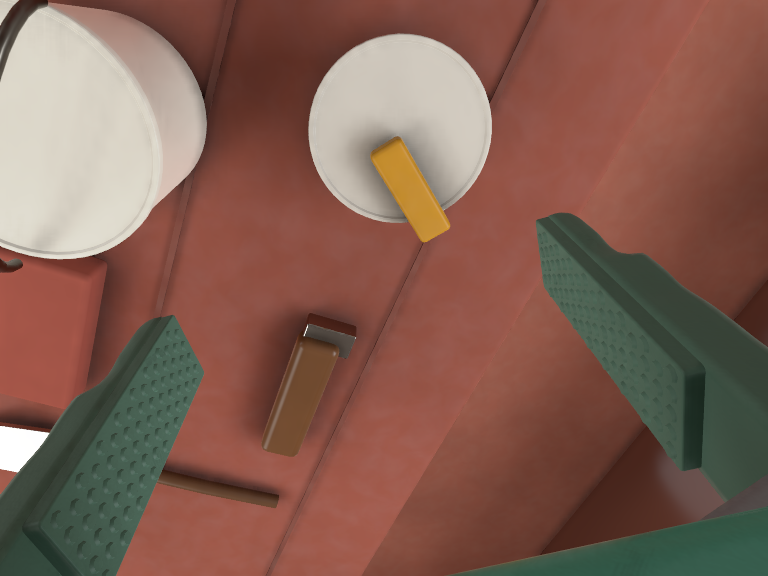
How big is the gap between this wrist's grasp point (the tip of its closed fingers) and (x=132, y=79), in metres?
0.36

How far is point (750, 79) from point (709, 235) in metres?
0.43

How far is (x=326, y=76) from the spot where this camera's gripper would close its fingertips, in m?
0.39

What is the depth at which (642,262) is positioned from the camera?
10.3 cm

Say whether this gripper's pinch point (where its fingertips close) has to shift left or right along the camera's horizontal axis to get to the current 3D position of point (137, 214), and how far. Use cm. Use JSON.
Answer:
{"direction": "left", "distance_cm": 21.1}

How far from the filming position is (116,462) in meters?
0.10

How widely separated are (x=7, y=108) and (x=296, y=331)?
0.41m

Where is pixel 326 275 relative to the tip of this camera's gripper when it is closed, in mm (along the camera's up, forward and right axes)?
(20, 528, -70)

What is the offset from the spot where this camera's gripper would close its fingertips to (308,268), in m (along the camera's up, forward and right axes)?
(0.030, 0.522, -0.093)

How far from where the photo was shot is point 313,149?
50.8 centimetres

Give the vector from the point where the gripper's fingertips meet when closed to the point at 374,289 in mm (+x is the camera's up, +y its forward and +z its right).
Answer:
(2, 541, -6)

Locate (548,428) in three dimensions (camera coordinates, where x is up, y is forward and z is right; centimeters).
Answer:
(-50.6, 182.0, 59.3)

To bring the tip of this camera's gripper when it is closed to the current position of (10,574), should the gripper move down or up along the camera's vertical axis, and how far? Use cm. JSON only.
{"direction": "down", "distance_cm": 4.1}

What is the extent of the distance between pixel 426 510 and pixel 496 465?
13.58 inches

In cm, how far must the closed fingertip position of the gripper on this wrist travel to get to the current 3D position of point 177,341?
5.3

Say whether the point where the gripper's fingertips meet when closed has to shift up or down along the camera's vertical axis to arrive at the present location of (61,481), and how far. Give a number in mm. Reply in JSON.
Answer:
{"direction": "down", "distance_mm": 31}

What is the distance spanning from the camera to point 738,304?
5.285 feet

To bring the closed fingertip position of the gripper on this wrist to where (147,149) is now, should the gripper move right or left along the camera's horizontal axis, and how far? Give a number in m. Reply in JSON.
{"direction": "left", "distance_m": 0.191}

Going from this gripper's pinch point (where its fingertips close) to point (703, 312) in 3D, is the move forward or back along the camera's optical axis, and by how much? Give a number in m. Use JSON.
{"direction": "back", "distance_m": 0.061}

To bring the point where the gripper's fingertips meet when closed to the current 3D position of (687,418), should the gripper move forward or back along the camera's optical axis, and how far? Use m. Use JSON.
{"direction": "back", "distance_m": 0.066}
